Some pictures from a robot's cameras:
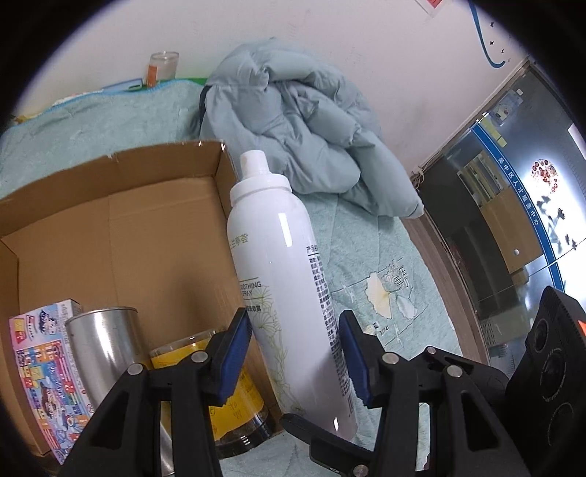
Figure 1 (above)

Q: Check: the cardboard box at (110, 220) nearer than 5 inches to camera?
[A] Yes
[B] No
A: B
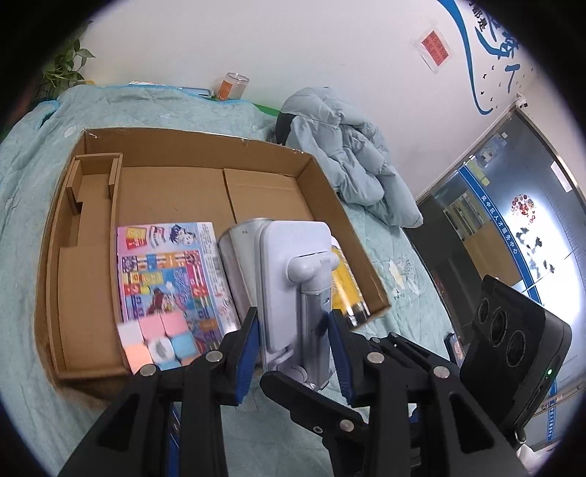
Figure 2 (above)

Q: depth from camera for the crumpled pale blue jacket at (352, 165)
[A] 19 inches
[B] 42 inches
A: A
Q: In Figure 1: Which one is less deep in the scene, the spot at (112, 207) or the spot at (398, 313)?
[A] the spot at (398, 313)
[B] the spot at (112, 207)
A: B
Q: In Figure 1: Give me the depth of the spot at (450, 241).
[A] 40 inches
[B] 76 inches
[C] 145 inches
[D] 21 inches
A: B
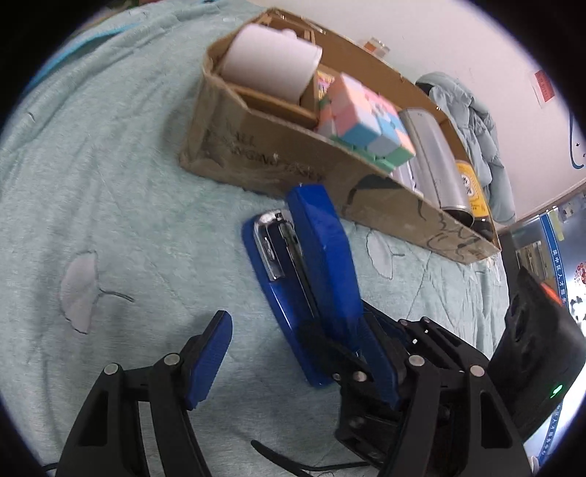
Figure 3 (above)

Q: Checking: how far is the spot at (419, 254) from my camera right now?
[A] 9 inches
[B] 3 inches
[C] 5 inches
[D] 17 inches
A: A
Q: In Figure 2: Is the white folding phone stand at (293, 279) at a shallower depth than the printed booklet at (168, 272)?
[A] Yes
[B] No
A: A
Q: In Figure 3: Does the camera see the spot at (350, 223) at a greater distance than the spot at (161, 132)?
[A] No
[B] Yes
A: B
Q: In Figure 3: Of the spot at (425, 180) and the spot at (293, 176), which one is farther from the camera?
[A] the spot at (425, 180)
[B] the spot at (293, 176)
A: A
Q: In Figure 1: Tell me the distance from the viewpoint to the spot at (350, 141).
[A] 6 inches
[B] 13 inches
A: B
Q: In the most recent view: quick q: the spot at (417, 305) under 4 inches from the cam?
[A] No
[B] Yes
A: A
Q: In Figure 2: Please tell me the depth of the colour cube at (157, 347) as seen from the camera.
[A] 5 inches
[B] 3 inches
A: A
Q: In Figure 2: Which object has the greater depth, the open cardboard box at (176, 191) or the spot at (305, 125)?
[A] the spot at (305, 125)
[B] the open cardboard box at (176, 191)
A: A
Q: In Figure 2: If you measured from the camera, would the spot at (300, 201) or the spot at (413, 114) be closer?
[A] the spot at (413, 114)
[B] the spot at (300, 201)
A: B
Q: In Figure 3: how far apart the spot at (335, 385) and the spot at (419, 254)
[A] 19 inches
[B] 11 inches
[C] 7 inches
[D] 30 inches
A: C
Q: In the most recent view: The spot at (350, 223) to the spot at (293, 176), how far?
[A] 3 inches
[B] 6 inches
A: A
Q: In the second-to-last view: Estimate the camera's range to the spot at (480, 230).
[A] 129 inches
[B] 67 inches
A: B
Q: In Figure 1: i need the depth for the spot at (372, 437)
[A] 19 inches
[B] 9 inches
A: B
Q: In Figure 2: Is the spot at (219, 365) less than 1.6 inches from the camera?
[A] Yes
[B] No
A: B
